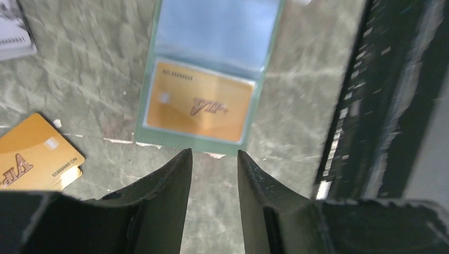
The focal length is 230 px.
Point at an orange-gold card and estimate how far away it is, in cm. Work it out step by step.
Position in the image: (200, 100)
Opposite edges: (150, 92), (247, 113)
Size in pixels = √((247 - 150)² + (113 - 92)²) = 99 px
True size ≈ 8.8 cm
Distance = focal length · true size / size in pixels = 230 · 8.8 / 99 = 20.4 cm
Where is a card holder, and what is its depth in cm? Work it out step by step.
Position in the image: (210, 46)
Opposite edges: (148, 60), (263, 80)
Size in pixels = √((263 - 148)² + (80 - 60)²) = 117 px
True size ≈ 10.3 cm
Distance = focal length · true size / size in pixels = 230 · 10.3 / 117 = 20.2 cm
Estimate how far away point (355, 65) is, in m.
0.23
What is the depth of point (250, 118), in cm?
22.0
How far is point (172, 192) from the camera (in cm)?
8.8
